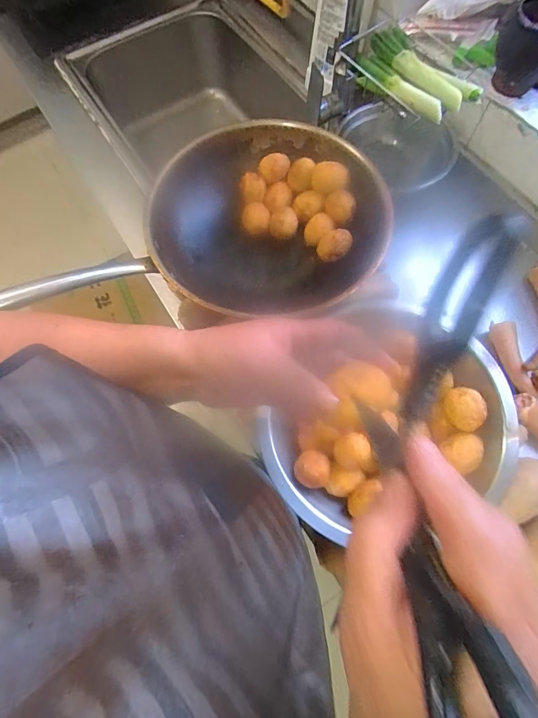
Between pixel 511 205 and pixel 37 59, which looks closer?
pixel 511 205

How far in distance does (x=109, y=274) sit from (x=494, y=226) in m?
0.612

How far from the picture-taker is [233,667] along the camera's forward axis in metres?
0.185

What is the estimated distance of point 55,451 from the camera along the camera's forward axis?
0.188 m

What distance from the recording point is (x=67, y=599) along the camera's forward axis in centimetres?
14.3

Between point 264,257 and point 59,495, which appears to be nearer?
point 59,495

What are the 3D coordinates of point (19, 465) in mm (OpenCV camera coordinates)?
(-116, 49, 172)

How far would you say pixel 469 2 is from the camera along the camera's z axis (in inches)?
22.93

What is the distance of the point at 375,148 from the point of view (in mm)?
722

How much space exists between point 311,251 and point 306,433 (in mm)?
285

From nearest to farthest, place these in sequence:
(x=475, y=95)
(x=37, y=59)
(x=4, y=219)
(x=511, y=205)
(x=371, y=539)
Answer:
(x=371, y=539)
(x=475, y=95)
(x=511, y=205)
(x=37, y=59)
(x=4, y=219)

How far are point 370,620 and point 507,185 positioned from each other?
0.709 m

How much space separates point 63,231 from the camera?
2.029 metres

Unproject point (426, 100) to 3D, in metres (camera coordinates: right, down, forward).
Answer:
(0.217, -0.355, 0.513)

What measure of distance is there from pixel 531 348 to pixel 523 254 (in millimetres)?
160

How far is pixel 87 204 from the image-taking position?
2019mm

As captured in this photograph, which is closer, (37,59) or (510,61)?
(510,61)

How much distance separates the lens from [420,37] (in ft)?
2.018

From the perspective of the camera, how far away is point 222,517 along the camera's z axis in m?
0.250

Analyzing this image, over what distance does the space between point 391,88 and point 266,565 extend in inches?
25.49

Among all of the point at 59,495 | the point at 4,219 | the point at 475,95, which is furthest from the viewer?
the point at 4,219

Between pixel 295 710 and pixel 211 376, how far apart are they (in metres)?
0.198

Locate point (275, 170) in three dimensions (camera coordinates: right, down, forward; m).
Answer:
(0.010, -0.290, 0.571)
